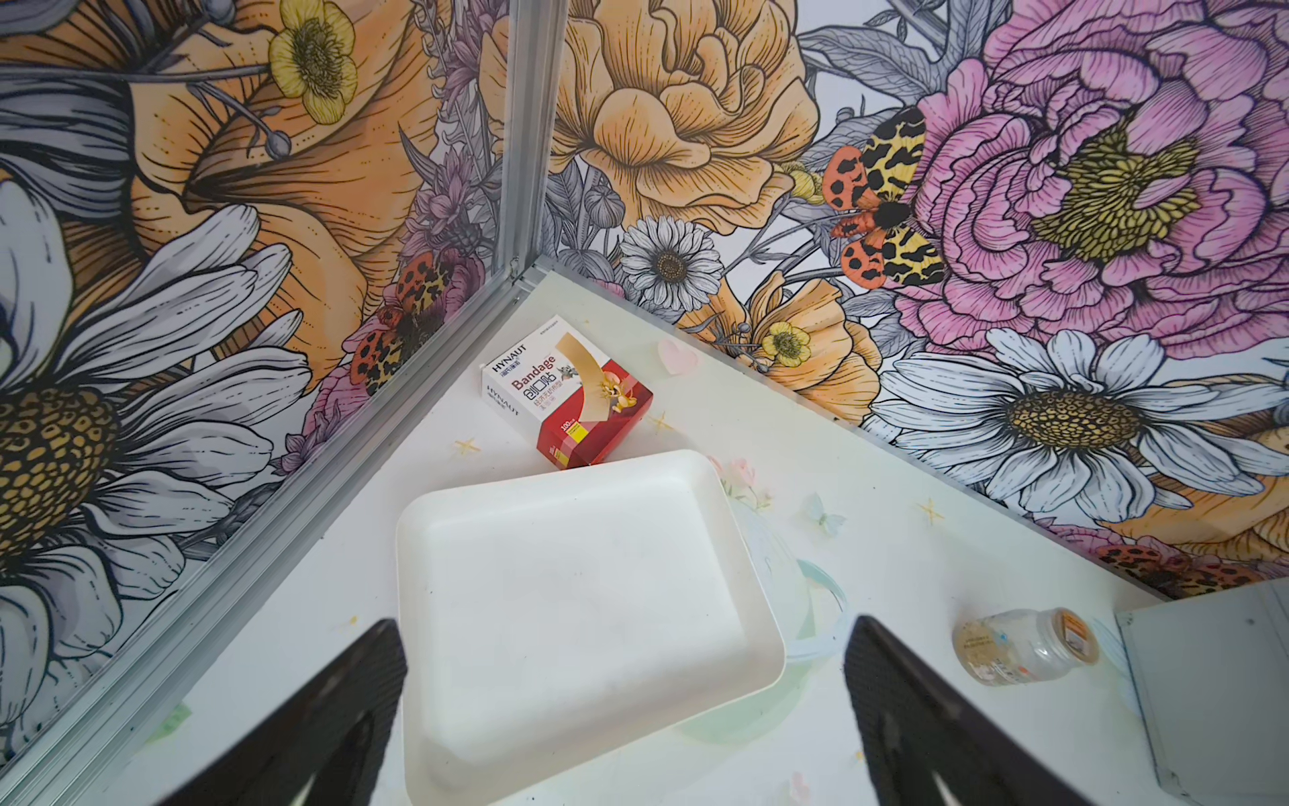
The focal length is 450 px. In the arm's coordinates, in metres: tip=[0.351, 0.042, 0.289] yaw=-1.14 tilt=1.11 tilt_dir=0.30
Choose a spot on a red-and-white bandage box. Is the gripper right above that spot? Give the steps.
Red-and-white bandage box: at (557, 387)
Where the gripper would land: (529, 710)
Gap right in the image ≈ -0.006 m, after correcting for the viewing angle (in raw pixels, the point is right of the landing spot)
Gap up in the image ≈ 0.235 m
Image right, in the arm's axes = (cos(yaw), sin(yaw)) = (cos(-1.14), sin(-1.14)) = (0.418, -0.909)
Image up, in the arm's axes = (-sin(yaw), cos(yaw)) = (0.909, 0.418)
Move = gap right × image right + gap up × image up = -0.006 × (0.418, -0.909) + 0.235 × (0.909, 0.418) = (0.211, 0.104) m
Target = tip + move = (0.351, 0.042) + (0.211, 0.104) = (0.562, 0.146) m
Distance to move = √(0.211² + 0.104²) = 0.235 m
Lined up (within 0.02 m)? 0.235 ≥ 0.02, so no
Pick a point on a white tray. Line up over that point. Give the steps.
White tray: at (588, 619)
Where the gripper would land: (529, 710)
Gap right in the image ≈ 0.038 m
Gap up in the image ≈ 0.057 m
Image right, in the arm's axes = (cos(yaw), sin(yaw)) = (cos(-1.14), sin(-1.14)) = (0.418, -0.909)
Image up, in the arm's axes = (-sin(yaw), cos(yaw)) = (0.909, 0.418)
Move = gap right × image right + gap up × image up = 0.038 × (0.418, -0.909) + 0.057 × (0.909, 0.418) = (0.068, -0.011) m
Target = tip + move = (0.351, 0.042) + (0.068, -0.011) = (0.419, 0.031) m
Distance to move = √(0.068² + (-0.011)²) = 0.069 m
Already lined up (within 0.02 m)? 0.069 ≥ 0.02, so no
